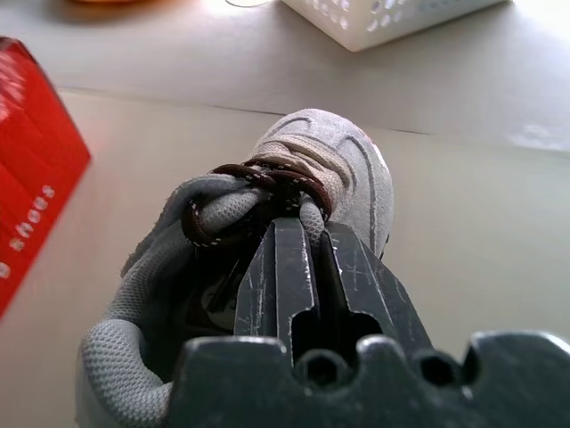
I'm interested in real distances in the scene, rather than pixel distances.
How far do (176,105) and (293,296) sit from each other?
191 millimetres

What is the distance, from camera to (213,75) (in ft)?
0.788

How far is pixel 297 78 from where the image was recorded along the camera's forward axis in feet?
0.779

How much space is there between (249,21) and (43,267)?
0.232 meters

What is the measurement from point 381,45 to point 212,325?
0.776ft

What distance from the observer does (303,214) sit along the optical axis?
95 mm

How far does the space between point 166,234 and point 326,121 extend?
6.8cm

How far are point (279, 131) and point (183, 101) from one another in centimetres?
12.5

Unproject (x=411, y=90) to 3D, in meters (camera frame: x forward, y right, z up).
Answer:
(0.229, 0.086, 0.081)

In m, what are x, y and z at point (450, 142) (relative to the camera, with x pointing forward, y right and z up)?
(0.201, 0.098, 0.041)

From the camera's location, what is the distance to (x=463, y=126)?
0.210m

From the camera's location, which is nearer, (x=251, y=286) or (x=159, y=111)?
(x=251, y=286)

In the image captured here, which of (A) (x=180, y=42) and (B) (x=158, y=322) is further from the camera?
(A) (x=180, y=42)

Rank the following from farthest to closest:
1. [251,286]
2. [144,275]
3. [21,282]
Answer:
[21,282] > [144,275] > [251,286]

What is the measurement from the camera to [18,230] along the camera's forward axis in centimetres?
16.0

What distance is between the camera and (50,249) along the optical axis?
16.6cm

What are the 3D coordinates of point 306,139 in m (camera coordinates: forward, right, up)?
(0.116, 0.009, 0.024)

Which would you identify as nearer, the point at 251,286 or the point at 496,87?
the point at 251,286

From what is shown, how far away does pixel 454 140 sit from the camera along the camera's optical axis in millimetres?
202

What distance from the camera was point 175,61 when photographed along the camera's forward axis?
9.83 inches

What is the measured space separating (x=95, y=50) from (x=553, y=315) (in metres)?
0.319

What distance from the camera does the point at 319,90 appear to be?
0.230m

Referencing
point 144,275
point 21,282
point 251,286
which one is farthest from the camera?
point 21,282
